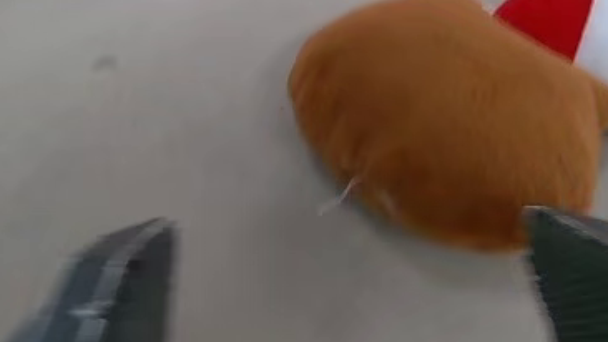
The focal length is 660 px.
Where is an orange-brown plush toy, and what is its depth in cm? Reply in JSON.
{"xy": [456, 125], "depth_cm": 17.0}
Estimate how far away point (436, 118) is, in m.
0.171
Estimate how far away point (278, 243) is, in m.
0.187
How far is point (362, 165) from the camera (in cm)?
17.7
